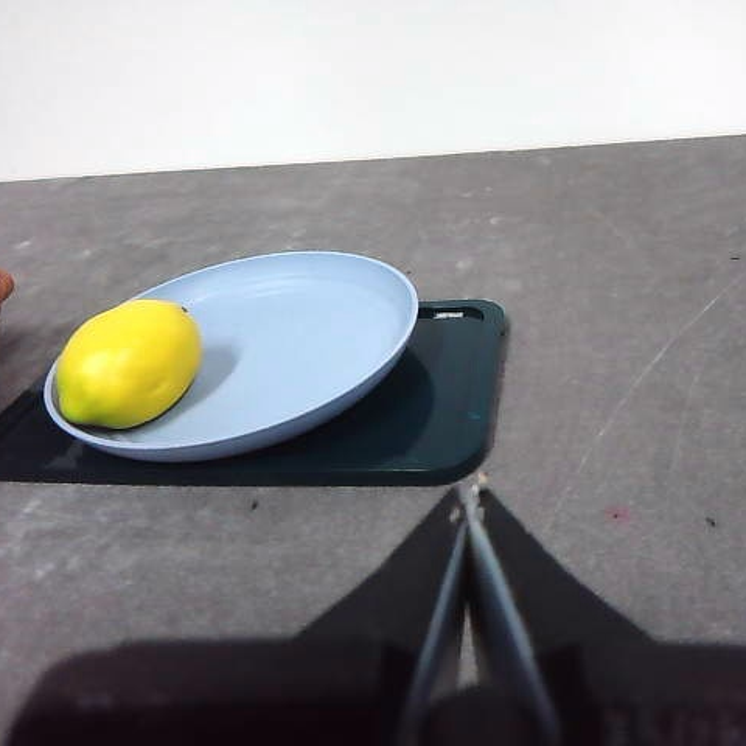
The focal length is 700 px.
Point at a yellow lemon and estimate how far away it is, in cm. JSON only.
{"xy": [126, 366], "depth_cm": 33.7}
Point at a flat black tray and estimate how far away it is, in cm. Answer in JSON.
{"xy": [442, 404], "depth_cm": 35.8}
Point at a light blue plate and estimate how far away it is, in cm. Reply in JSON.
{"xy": [308, 333], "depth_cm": 42.1}
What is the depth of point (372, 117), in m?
0.736
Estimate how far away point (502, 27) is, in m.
0.678
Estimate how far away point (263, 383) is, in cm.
38.4
